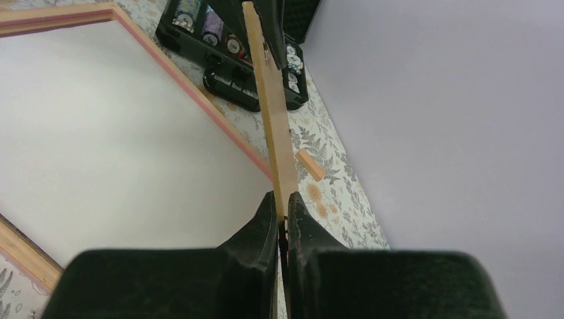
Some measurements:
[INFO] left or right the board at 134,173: Left
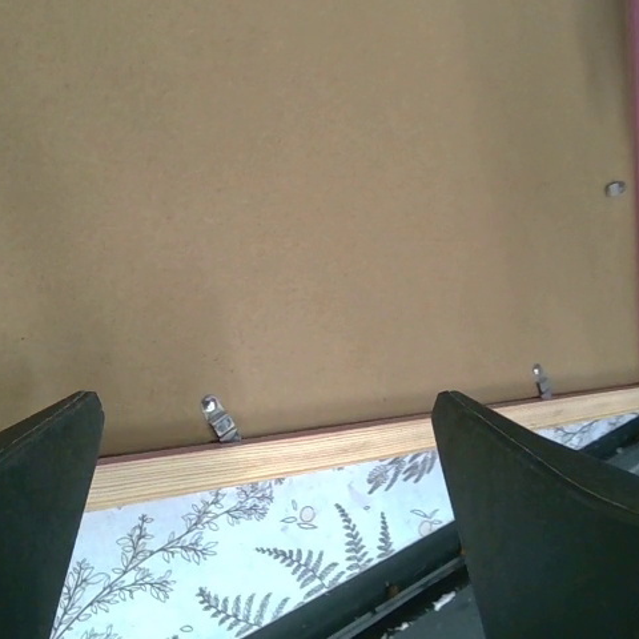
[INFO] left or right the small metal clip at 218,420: Left
